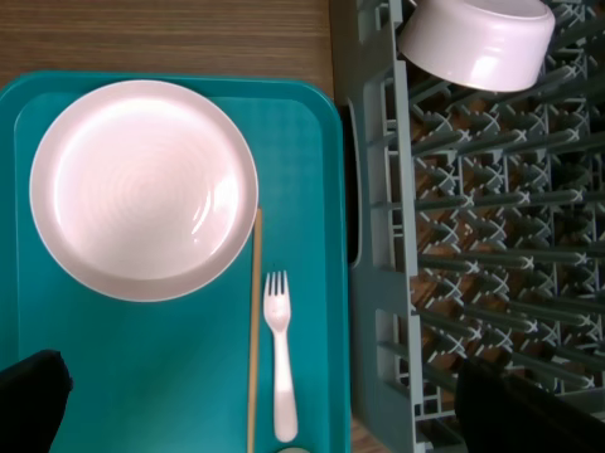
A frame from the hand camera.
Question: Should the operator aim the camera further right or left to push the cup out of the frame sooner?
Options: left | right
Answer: left

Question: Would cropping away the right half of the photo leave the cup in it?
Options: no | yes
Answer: no

